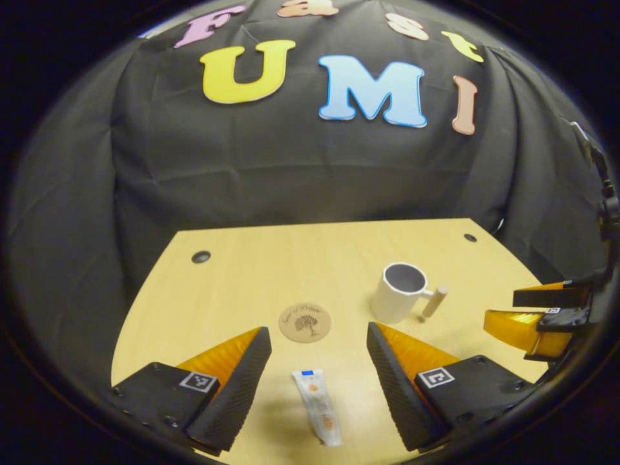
- Between the point at (234, 154) and the point at (391, 297), which is nearer the lens?
a. the point at (391, 297)
b. the point at (234, 154)
- a.
- I'm trying to figure out if the point at (478, 181) or the point at (481, 304) is closer to the camera. Which?
a. the point at (478, 181)
b. the point at (481, 304)
- b.
- closer one? the point at (445, 257) / the point at (334, 224)
a. the point at (334, 224)
b. the point at (445, 257)
- b.
- Tell me how far into the scene the point at (290, 152) sits, measured from the camera.
a. 41.5cm
b. 16.5cm
c. 26.2cm
d. 65.8cm
- d.
- Can you measure the point at (391, 297) to the point at (445, 257)?
a. 33.0cm
b. 7.1cm
c. 3.3cm
d. 15.3cm
- a.
